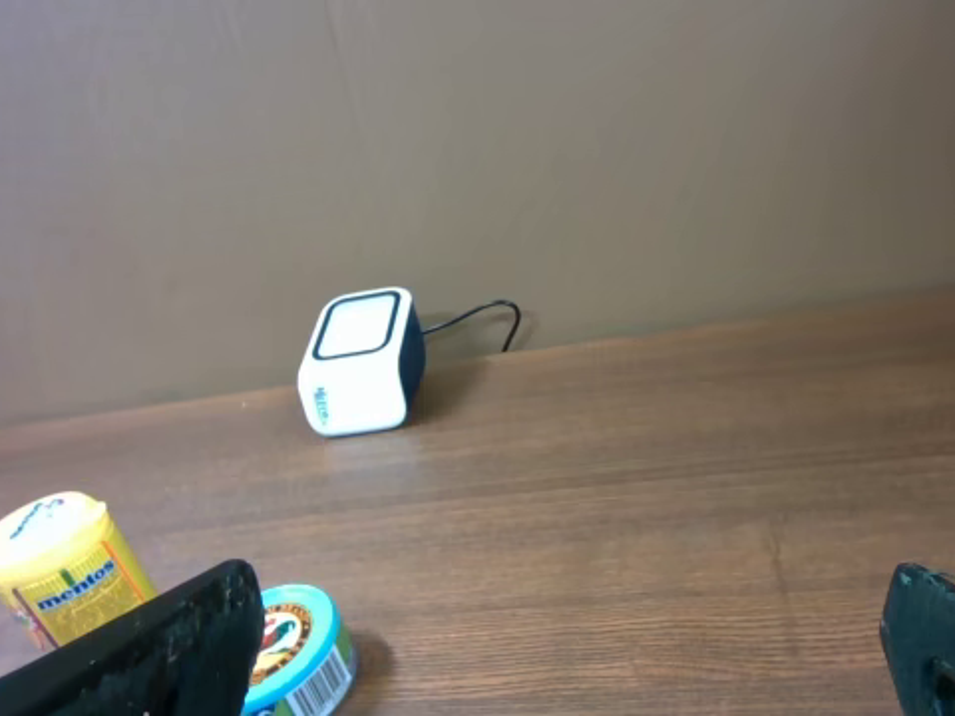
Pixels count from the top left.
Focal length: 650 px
<question>9 inches forward along the gripper axis — would that still leave it short of the small printed barcode? Return JSON.</question>
<answer>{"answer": false}</answer>
<question>Please give the horizontal and the vertical move that line up the jaws with the small printed barcode. Use inches. No need to be exact. Return JSON. Positive means right and down.</question>
<answer>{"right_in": -4, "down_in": 7}</answer>
<question>Tool tip moves 4 inches along its heading. Still short of the yellow bottle afterwards? Return JSON.</question>
<answer>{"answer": true}</answer>
